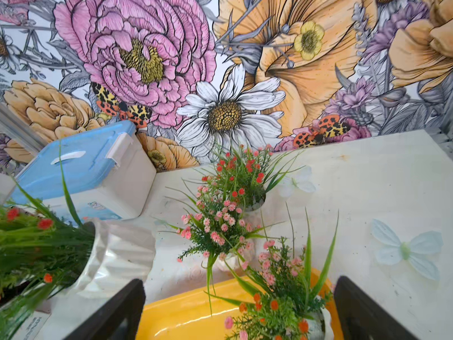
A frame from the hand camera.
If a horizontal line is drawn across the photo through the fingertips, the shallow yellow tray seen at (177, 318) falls below it.
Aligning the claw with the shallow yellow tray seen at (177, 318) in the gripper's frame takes 11.2 centimetres left and 28.3 centimetres down.
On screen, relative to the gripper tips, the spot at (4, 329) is lower.
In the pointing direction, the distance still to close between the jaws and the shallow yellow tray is 14.3 centimetres.
